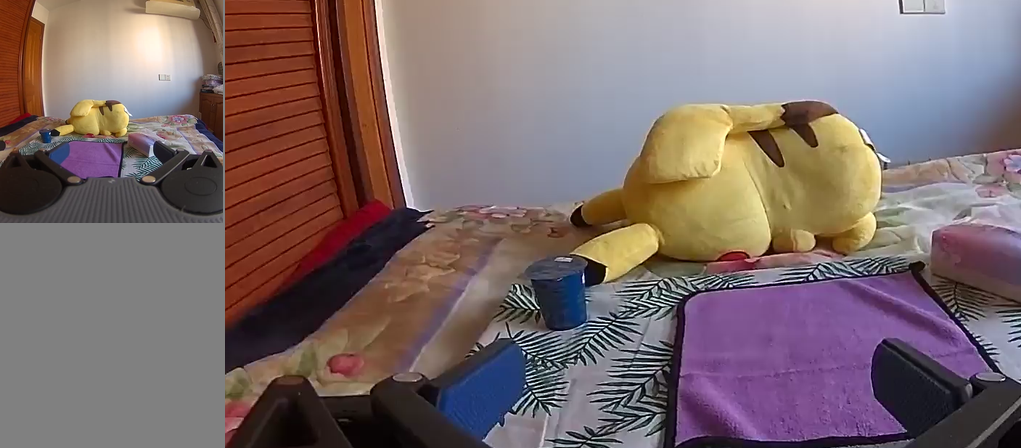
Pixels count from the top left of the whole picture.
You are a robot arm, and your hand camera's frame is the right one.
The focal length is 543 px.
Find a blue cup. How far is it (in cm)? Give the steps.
Position in the image: (558, 294)
Opposite edges: (534, 295), (585, 291)
Span in the image = √((585 − 534)² + (295 − 291)²) = 51 px
True span ≈ 5.4 cm
Depth = focal length × true span ÷ span in the image = 543 × 5.4 ÷ 51 = 57.5 cm
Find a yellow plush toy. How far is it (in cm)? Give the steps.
Position in the image: (742, 187)
Opposite edges: (623, 184), (882, 178)
Span in the image = √((882 − 623)² + (184 − 178)²) = 259 px
True span ≈ 36.6 cm
Depth = focal length × true span ÷ span in the image = 543 × 36.6 ÷ 259 = 76.7 cm
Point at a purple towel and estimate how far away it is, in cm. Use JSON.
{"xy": [791, 356], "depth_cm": 45.8}
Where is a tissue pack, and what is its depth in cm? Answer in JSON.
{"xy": [1003, 260], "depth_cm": 50.7}
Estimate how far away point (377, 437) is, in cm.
7.7
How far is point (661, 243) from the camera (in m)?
0.717
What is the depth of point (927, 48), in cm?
161.5
